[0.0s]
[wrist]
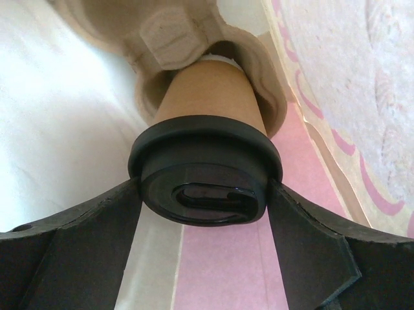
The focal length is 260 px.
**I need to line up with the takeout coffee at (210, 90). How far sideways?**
0.4 centimetres right

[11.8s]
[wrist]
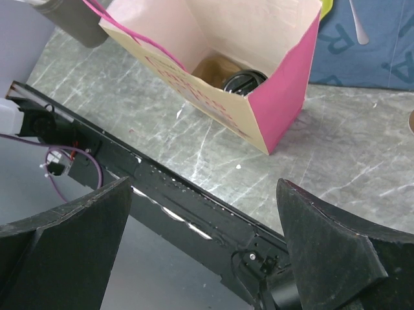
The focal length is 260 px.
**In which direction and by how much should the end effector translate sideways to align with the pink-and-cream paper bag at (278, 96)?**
8.0 centimetres right

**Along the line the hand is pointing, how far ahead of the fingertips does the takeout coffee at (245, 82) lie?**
25.0 centimetres

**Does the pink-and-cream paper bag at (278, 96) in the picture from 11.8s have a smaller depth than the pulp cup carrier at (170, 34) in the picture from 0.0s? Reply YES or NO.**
NO

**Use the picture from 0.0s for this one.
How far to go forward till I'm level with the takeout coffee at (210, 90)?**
4.1 centimetres

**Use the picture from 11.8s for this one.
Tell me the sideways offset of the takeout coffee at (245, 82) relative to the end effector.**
5.3 centimetres right

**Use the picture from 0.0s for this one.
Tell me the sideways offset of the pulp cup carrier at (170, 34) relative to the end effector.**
2.3 centimetres left

